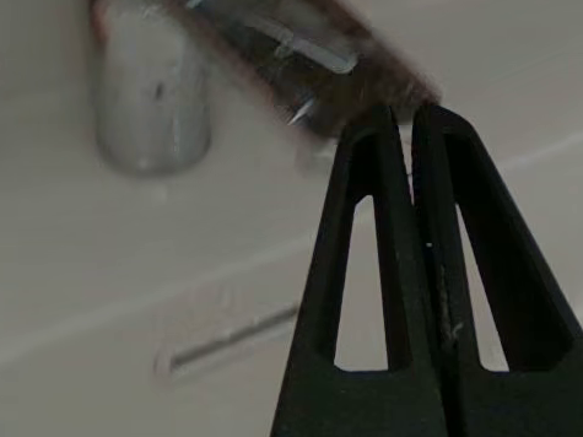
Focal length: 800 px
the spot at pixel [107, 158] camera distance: 324 mm.
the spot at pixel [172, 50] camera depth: 284 mm.
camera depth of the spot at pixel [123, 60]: 280 mm.
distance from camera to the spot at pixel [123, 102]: 298 mm.
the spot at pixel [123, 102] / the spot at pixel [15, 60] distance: 61 mm.
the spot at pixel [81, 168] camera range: 321 mm.
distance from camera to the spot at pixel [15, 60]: 326 mm.
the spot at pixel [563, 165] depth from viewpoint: 348 mm.
